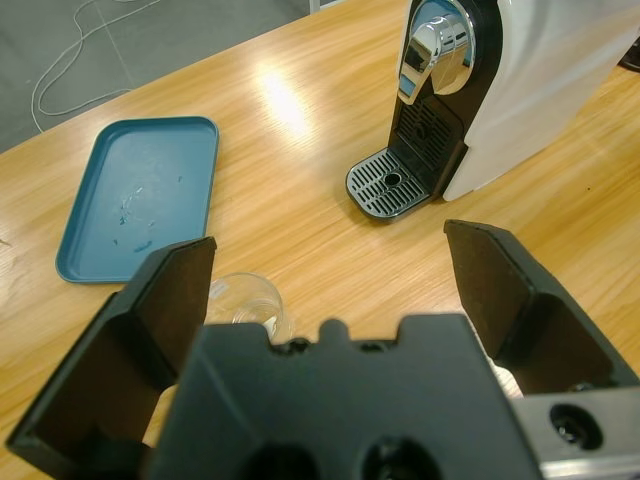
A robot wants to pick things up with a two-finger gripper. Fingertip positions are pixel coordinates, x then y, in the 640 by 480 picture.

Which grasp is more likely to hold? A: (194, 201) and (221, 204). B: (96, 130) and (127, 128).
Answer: A

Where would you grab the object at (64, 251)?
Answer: [[197, 193], [221, 193]]

